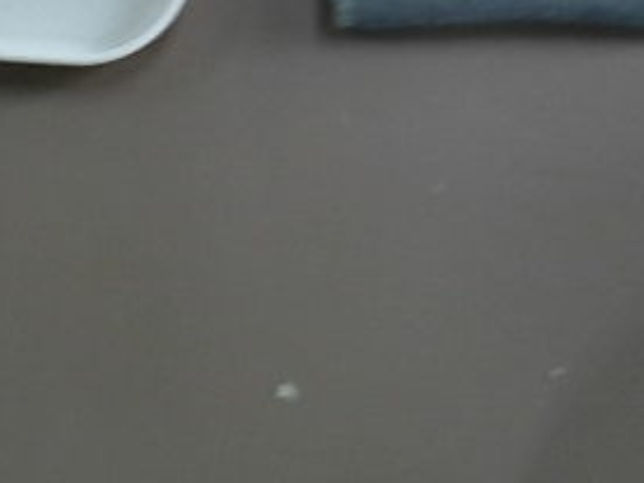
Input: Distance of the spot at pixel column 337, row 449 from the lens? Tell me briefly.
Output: The spot at pixel column 337, row 449 lies at roughly 34.2 centimeters from the camera.
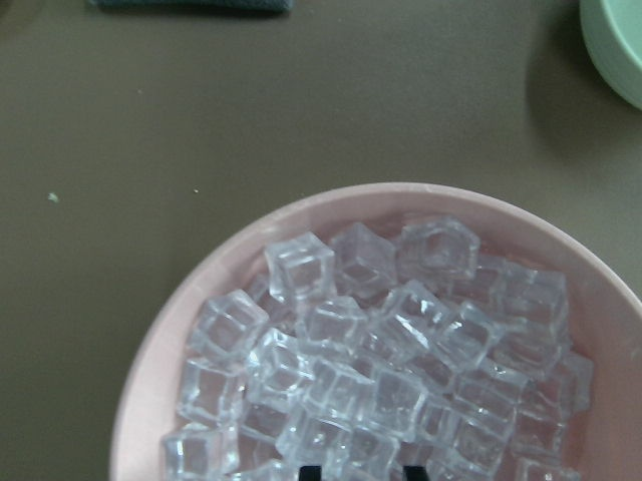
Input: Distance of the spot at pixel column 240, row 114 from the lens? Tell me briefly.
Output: The spot at pixel column 240, row 114 lies at roughly 27.0 centimeters from the camera.
